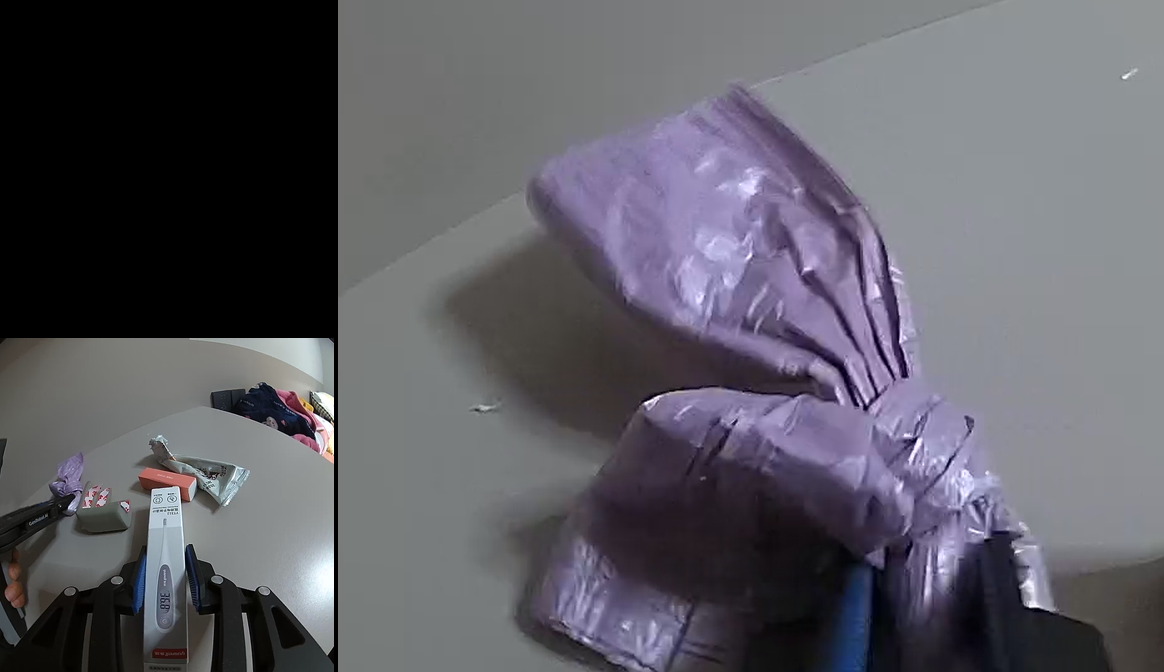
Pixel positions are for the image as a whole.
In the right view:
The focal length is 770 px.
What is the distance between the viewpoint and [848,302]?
14.1 cm

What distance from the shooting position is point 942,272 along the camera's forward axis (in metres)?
0.177

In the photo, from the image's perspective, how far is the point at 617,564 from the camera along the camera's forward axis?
0.425 ft

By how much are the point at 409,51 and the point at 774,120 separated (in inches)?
3.75

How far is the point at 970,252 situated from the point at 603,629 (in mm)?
120

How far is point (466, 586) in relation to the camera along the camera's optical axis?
13.6 centimetres

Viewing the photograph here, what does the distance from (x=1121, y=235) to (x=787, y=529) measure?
125 millimetres

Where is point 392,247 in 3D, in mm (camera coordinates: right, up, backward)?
(-103, 26, -201)

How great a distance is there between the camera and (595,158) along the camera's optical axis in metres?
0.163

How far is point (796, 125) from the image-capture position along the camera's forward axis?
224 millimetres

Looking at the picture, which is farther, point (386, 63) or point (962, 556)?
point (386, 63)

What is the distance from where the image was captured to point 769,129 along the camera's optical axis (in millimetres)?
171

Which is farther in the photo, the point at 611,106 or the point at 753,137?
the point at 611,106

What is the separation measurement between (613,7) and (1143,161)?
0.519 ft

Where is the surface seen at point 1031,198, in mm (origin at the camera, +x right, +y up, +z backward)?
(73, 37, -193)

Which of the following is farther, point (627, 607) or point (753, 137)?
point (753, 137)

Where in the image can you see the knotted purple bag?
[775, 397]

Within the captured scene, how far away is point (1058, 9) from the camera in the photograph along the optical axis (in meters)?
0.275
